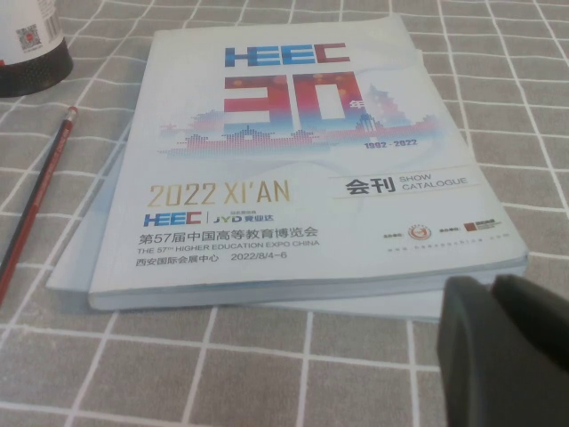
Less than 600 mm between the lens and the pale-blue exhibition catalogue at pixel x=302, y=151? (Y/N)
Y.
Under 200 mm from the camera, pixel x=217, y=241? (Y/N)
N.
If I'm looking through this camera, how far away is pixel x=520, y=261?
268 mm.
